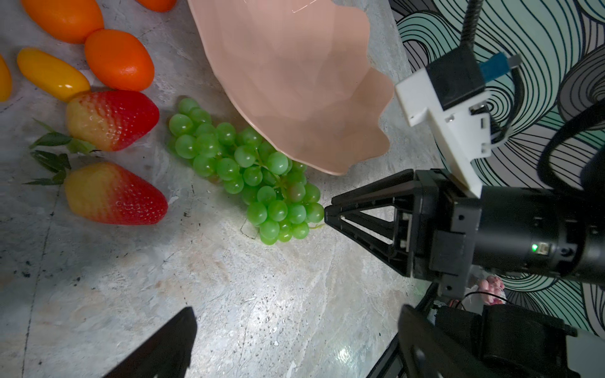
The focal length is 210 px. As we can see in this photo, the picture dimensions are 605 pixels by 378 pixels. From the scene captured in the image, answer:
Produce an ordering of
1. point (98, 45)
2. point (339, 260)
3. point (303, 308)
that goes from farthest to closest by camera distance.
point (339, 260) > point (303, 308) > point (98, 45)

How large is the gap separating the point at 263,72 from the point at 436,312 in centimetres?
43.3

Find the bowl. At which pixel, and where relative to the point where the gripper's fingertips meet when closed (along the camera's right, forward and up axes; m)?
(294, 82), offset (-0.005, 0.184, 0.187)

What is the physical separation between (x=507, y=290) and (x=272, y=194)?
27.15 inches

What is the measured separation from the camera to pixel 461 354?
0.07 m

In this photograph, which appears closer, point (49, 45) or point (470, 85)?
point (470, 85)

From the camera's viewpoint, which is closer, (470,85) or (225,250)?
(470,85)

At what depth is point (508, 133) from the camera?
443mm

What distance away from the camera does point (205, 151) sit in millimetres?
174

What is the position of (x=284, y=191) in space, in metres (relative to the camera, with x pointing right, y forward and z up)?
(-0.013, 0.201, 0.001)

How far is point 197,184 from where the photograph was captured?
0.20 m

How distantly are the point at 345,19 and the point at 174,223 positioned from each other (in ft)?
1.02

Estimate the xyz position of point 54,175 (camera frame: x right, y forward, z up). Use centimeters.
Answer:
(-17.4, 15.1, 1.2)

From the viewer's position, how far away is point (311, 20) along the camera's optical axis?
0.27m

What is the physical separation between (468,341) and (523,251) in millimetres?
249

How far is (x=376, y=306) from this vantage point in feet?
1.00

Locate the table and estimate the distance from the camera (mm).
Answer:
[228, 294], 204 mm

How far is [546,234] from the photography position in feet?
0.42

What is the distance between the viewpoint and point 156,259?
178mm
